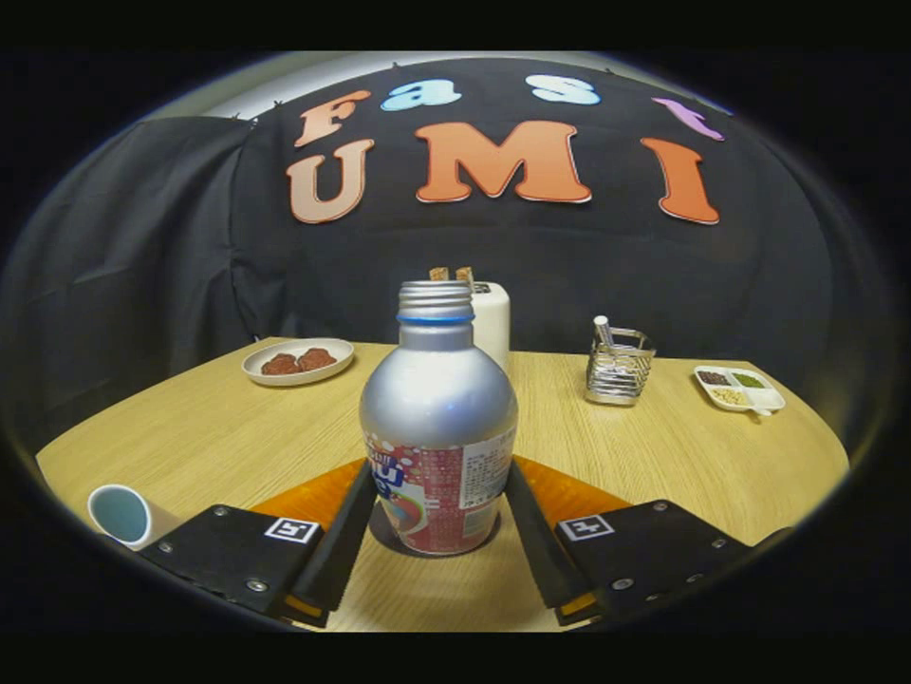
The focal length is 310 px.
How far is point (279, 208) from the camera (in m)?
0.713
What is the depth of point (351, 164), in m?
0.610
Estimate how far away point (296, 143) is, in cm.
62.5
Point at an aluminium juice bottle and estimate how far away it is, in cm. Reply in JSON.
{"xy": [437, 427], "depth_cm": 10.2}
